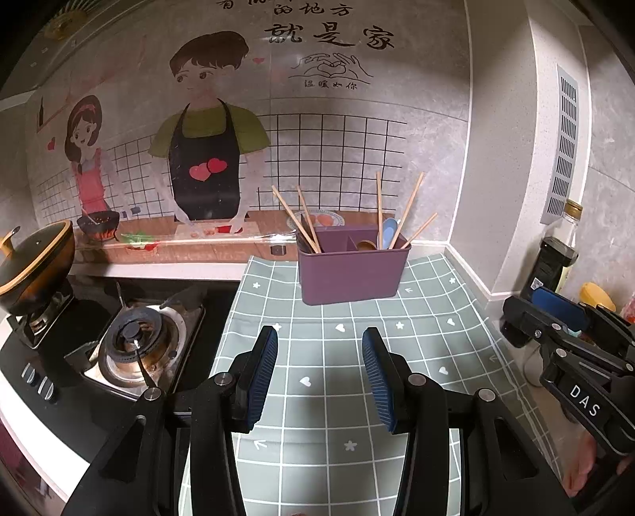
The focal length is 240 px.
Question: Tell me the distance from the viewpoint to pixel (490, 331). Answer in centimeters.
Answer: ~33.3 cm

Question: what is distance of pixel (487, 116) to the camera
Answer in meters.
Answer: ~0.309 m

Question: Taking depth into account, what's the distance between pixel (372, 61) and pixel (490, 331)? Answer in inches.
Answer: ~20.6 in

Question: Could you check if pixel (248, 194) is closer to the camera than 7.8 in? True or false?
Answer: false

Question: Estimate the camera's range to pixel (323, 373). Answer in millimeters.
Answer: ~306 mm

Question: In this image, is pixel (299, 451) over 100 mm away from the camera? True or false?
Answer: true

